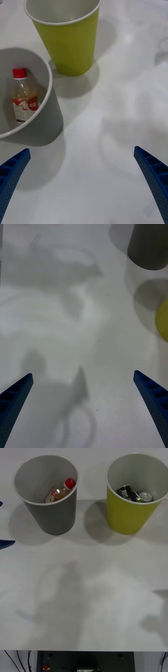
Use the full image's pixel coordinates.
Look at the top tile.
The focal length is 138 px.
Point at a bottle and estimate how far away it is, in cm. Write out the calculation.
Pixel: (22, 96)
Endpoints: (11, 98), (36, 92)
Size in pixels = sqrt((36 - 11)^2 + (98 - 92)^2) = 26 px
Actual size ≈ 6.3 cm
Distance from the camera = focal length * actual size / size in pixels = 138 * 6.3 / 26 = 33.4 cm
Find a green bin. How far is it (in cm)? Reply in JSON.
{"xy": [72, 45], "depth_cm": 38.9}
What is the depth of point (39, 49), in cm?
60.3
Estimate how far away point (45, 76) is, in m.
0.315
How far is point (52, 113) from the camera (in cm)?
30.5
